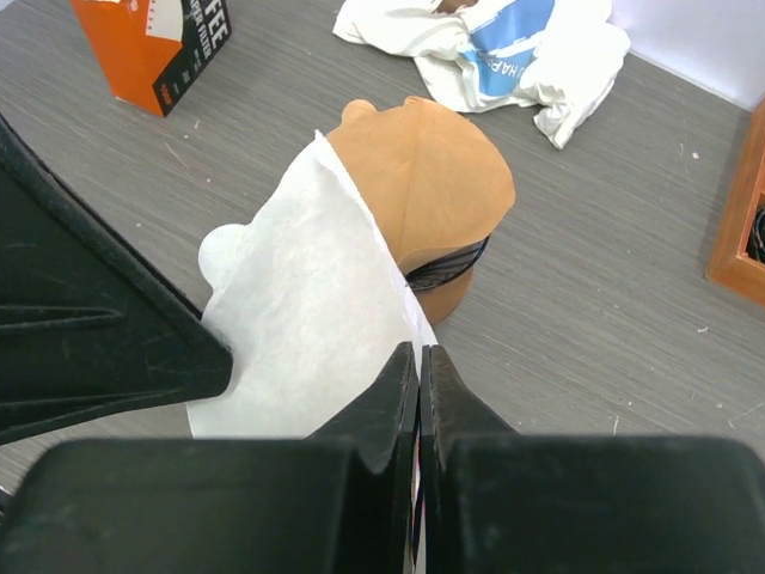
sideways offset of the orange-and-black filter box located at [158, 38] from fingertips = 9 in to the left.
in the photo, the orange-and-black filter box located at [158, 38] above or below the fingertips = Above.
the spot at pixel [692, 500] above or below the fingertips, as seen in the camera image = Below.
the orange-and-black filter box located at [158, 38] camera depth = 17 in.
